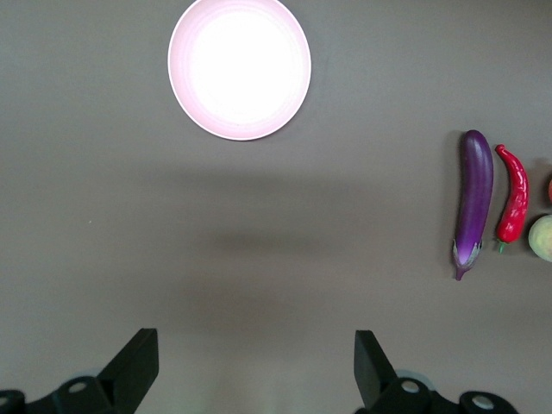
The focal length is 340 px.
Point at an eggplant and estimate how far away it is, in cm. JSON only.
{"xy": [474, 146], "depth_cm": 49.4}
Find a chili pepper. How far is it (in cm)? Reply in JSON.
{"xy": [511, 226], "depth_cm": 53.5}
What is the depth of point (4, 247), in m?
0.545
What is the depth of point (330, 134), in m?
0.511
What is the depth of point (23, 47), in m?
0.467
